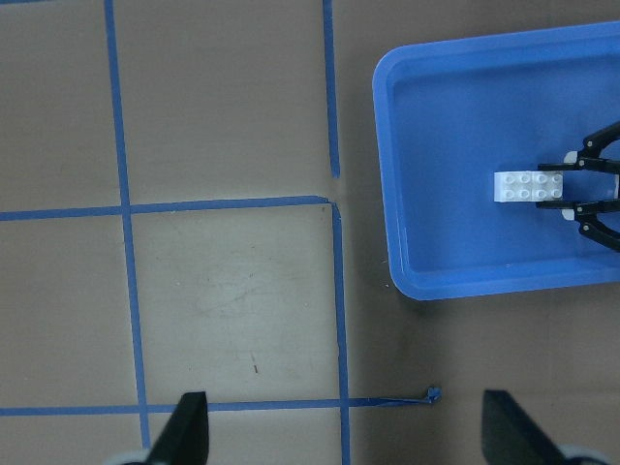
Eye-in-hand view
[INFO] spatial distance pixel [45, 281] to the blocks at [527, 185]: 56 cm
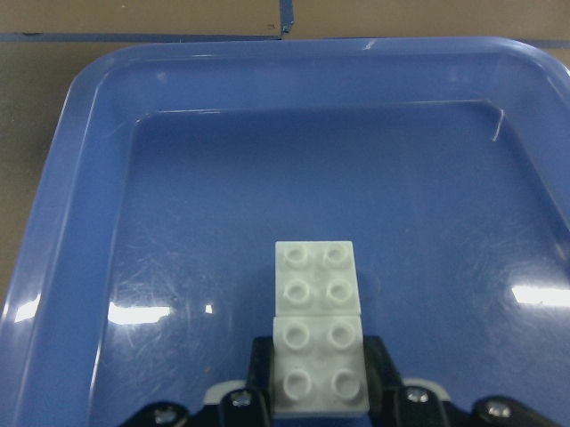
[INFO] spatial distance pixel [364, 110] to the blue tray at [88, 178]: 16 cm
